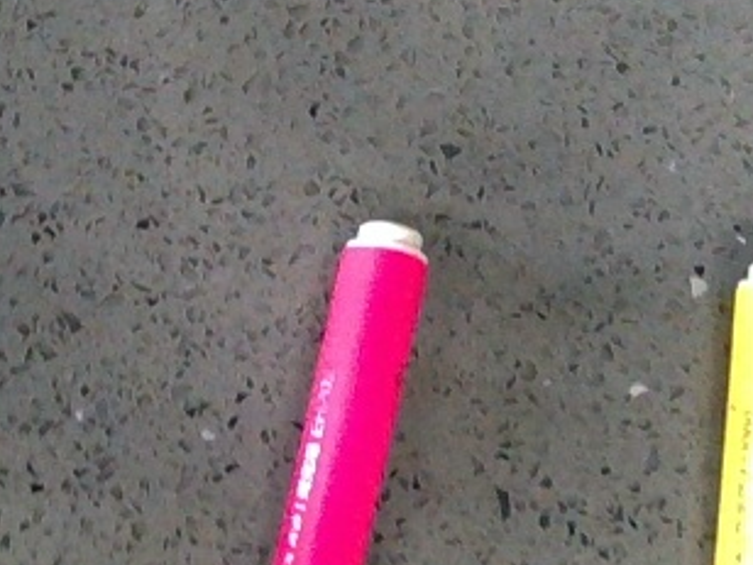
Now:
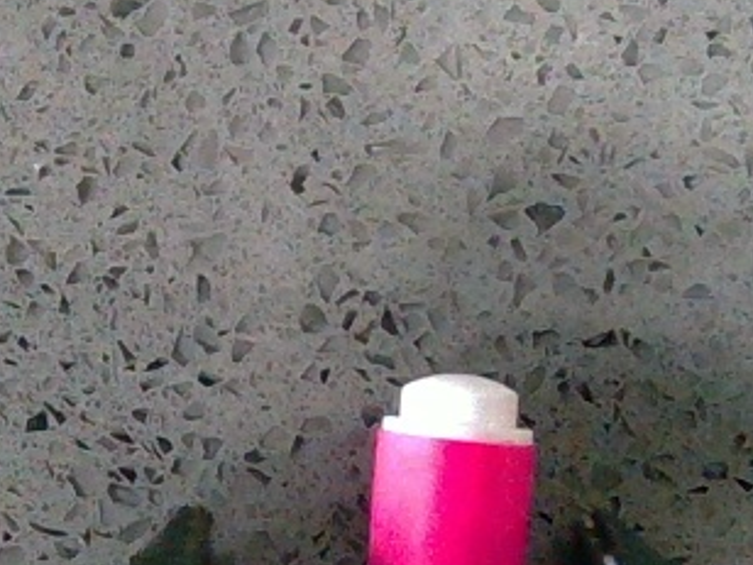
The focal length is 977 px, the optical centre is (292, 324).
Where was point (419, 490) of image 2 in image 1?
[366, 271]
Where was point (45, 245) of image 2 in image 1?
[162, 121]
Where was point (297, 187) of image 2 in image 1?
[314, 110]
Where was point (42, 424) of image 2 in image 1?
[147, 223]
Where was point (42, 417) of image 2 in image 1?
[148, 219]
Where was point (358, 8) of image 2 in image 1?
[361, 16]
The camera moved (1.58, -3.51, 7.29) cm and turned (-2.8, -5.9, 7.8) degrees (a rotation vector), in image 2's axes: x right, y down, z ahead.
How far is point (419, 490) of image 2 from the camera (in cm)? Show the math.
Match in image 1: (366, 271)
Lens distortion: small
Without the rotation = (366, 271) rotated by (2.8, 5.9, -7.8) degrees = (457, 205)
Shift in y = 205 - 490 = -285 px
Pixels from centre = 205 - 324 = -119 px
Depth = (focal length * move down - pixels from centre * move ahead) / shift = (977 * (-3.51) - (-119) * 7.29) / (-285) = (-3429.27 - (-867.51)) / (-285) = -2561.76 / (-285) = 9.0 cm
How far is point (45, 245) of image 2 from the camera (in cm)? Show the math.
Match in image 1: (162, 121)
Lens distortion: small
Without the rotation = (162, 121) rotated by (2.8, 5.9, -7.8) degrees = (233, 86)
Shift in x = 233 - 45 = 188 px
Pixels from centre = 233 - 292 = -59 px
Depth = (focal length * move right - pixels from centre * move ahead) / shift = (977 * 1.58 - (-59) * 7.29) / 188 = (1543.66 - (-430.11)) / 188 = 1973.77 / 188 = 10.5 cm
